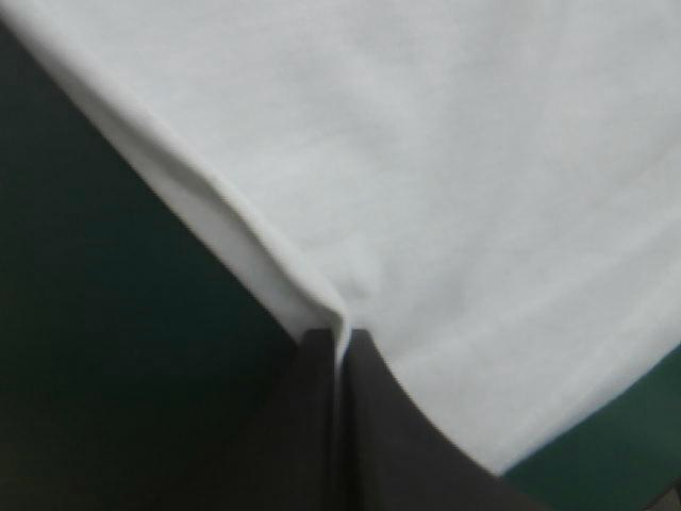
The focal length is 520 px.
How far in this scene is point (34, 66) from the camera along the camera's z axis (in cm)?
9.3

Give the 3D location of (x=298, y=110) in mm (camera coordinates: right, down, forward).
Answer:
(-8, -25, 111)

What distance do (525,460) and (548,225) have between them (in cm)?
6.6

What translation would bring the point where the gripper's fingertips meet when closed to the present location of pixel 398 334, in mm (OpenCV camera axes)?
(13, -6, 7)

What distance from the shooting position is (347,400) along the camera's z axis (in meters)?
0.094

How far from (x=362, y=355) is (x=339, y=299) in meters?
0.019

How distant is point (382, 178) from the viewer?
121 millimetres

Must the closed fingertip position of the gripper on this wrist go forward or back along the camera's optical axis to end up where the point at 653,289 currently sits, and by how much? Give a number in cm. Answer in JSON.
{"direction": "forward", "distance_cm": 3.2}

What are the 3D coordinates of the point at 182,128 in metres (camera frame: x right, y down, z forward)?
(-0.030, -0.020, 0.103)

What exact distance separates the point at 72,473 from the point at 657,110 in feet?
0.542

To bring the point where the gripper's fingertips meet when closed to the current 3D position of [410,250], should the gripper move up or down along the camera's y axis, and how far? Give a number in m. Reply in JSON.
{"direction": "up", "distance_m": 0.026}

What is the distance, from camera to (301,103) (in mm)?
111

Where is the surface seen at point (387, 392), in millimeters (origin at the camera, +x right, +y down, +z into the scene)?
(9, 27, 89)

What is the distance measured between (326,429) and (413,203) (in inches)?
2.34

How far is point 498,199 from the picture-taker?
0.132 m

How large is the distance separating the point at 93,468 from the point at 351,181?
80mm

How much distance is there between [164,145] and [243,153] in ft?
0.051

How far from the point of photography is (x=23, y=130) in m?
0.094

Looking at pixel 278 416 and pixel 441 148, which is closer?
pixel 278 416

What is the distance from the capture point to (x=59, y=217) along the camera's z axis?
0.098 m

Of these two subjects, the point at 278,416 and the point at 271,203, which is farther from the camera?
the point at 271,203

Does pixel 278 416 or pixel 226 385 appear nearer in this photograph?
pixel 278 416

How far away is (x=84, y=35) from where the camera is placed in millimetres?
95

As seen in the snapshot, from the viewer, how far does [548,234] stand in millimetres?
140

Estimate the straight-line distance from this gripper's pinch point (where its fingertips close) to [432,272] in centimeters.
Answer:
3.1
